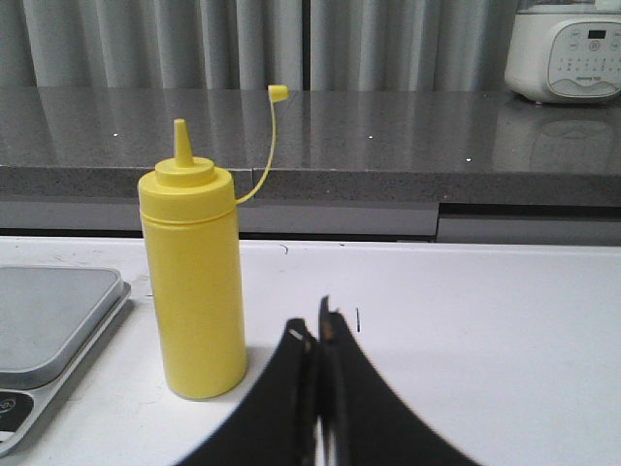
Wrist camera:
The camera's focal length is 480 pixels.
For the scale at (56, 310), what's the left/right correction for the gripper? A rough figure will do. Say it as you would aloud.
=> left: twenty-one centimetres
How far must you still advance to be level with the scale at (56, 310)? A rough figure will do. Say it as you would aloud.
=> twenty-five centimetres
